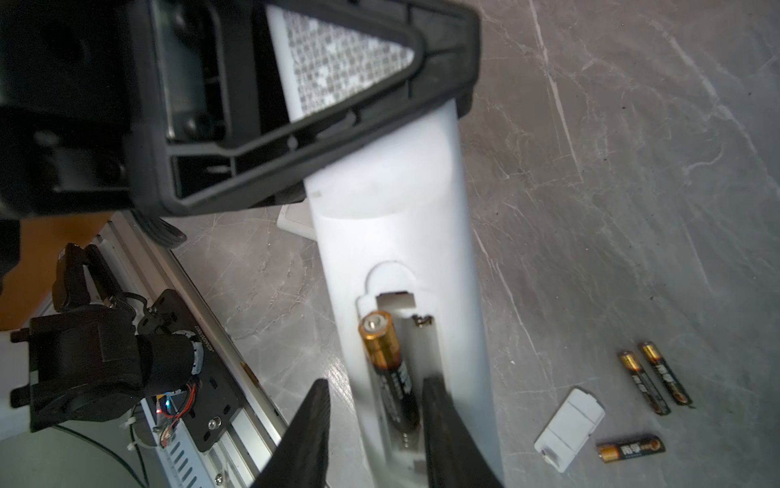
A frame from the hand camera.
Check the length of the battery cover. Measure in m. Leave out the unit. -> 0.06
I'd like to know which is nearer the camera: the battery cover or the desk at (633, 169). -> battery cover
